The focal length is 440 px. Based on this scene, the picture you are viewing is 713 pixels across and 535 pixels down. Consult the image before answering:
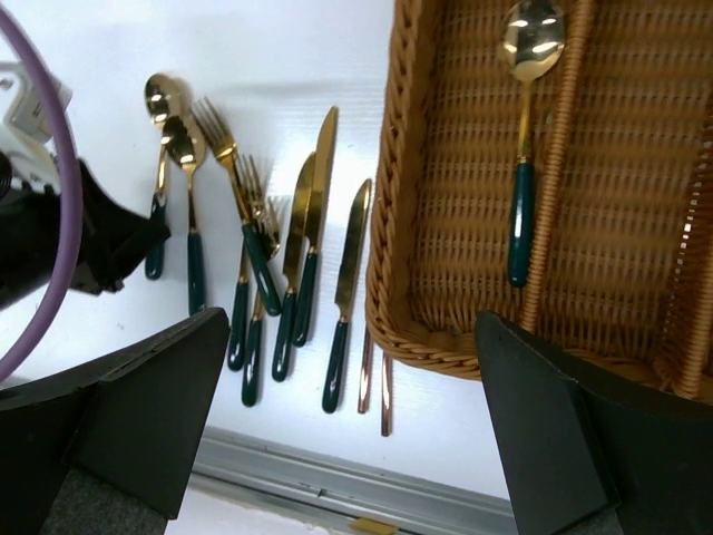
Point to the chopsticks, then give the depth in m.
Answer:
(386,390), 0.354 m

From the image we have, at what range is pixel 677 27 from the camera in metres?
0.261

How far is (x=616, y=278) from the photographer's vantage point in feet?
0.940

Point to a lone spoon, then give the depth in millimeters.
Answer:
(521, 167), 286 millimeters

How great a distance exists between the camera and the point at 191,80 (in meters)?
0.377

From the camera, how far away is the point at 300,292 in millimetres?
362

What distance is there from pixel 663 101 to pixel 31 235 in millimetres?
401

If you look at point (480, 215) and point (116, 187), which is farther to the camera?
point (116, 187)

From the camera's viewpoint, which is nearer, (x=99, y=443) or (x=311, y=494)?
(x=99, y=443)

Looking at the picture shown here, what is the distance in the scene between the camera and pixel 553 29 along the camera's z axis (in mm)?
262

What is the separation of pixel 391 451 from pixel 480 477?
0.239 ft

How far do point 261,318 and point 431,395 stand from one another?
0.158 m

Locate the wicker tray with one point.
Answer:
[390, 223]

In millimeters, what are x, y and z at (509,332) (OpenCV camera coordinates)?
(38, 18, 117)

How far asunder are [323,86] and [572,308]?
247mm

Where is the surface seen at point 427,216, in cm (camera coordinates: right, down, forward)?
(4.4, -3.4, 31.8)

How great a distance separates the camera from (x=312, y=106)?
0.346 meters

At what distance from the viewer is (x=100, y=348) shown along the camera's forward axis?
1.464 feet

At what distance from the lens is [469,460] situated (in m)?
0.342

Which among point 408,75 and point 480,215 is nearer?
point 408,75

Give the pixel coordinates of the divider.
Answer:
(552,201)
